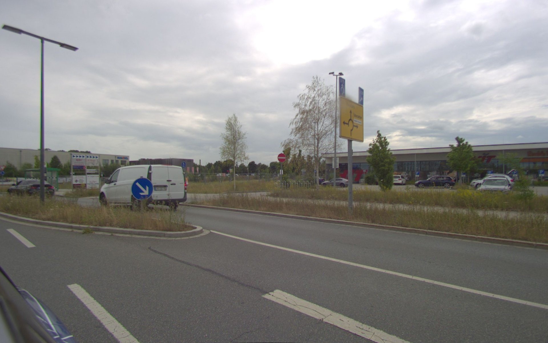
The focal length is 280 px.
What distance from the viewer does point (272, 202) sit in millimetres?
13381

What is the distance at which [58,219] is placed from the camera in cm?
849

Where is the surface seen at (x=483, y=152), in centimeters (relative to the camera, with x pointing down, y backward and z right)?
(-319, -5066, 3802)

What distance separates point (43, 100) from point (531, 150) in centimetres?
6343

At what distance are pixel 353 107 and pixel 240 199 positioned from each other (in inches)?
288

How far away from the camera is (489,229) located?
7320 mm

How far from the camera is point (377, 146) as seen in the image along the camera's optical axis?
70.2 feet

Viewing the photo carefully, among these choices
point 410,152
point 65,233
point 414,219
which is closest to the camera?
point 65,233

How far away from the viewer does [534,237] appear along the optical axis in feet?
20.2

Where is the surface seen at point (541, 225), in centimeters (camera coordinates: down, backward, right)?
(135, -721, 688)

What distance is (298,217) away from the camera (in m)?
9.83

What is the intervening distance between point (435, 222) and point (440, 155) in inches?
2151

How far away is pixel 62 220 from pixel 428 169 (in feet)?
197

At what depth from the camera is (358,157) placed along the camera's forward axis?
63.0 meters

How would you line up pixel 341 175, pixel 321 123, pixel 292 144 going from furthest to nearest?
pixel 341 175 → pixel 292 144 → pixel 321 123

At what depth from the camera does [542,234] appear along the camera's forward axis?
652 cm

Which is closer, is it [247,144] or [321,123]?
[321,123]

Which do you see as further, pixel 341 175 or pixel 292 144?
pixel 341 175

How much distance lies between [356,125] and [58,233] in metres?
9.61

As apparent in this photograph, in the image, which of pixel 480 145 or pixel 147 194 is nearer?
pixel 147 194

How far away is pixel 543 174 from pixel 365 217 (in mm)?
49423

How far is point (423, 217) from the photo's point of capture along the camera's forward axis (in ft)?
26.8

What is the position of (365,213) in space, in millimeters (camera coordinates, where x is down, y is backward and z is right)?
(1319, -8959, 3002)
